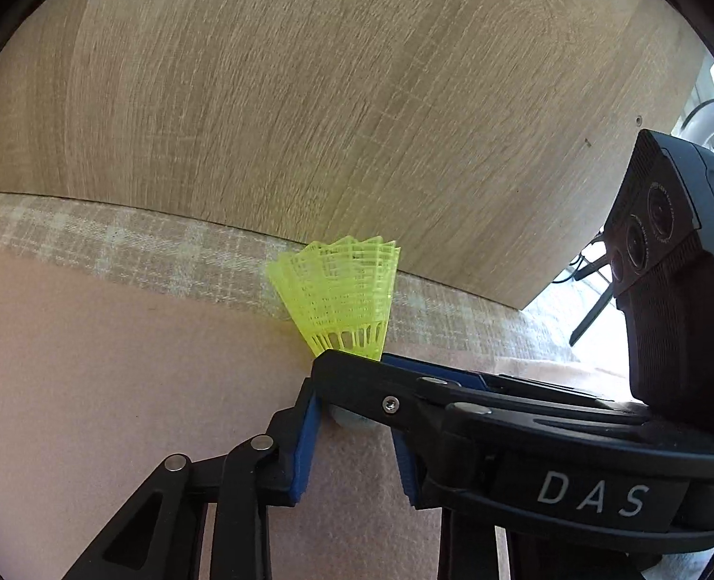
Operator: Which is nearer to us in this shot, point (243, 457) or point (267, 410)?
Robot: Point (243, 457) sits closer.
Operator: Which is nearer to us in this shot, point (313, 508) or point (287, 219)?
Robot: Point (313, 508) sits closer.
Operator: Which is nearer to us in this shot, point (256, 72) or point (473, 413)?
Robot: Point (473, 413) sits closer.
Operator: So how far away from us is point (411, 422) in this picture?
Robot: Close to 7.6 centimetres.
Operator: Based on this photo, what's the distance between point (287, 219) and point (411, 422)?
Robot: Roughly 11.1 centimetres in a straight line.
